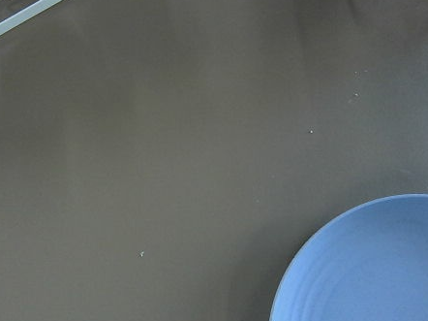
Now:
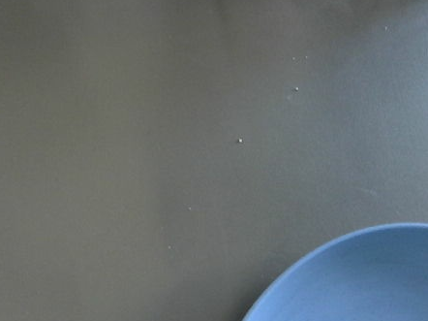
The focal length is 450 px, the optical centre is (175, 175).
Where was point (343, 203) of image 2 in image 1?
[385, 178]
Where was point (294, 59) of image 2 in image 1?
[356, 72]
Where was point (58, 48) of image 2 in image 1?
[189, 67]
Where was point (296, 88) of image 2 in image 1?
[356, 94]
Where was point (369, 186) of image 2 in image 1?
[407, 167]
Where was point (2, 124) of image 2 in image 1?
[153, 117]
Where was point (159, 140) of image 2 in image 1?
[253, 129]
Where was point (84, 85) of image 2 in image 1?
[205, 92]
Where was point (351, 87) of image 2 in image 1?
[400, 93]
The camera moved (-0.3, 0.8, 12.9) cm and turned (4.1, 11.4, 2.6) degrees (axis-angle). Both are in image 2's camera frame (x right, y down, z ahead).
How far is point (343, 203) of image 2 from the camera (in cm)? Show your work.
Match in image 1: (385, 178)
Lens distortion: small
Without the rotation = (385, 178) rotated by (-4.1, -11.4, -2.6) degrees = (285, 202)
Parallax in x = 285 − 343 = -58 px
Pixels from centre = 285 − 175 = 110 px
Depth = (focal length × move right − pixels from centre × move ahead) / parallax = (450 × (-0.3) − 110 × 12.9) / (-58) = (-135 − 1419) / (-58) = -1554 / (-58) = 26.8 cm
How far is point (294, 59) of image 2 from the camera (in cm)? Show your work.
Match in image 1: (356, 72)
Lens distortion: small
Without the rotation = (356, 72) rotated by (-4.1, -11.4, -2.6) degrees = (253, 105)
Parallax in y = 105 − 59 = 46 px
Pixels from centre = 105 − 175 = -70 px
Depth = (focal length × move down − pixels from centre × move ahead) / parallax = (450 × 0.8 − (-70) × 12.9) / 46 = (360 − (-903)) / 46 = 1263 / 46 = 27.5 cm
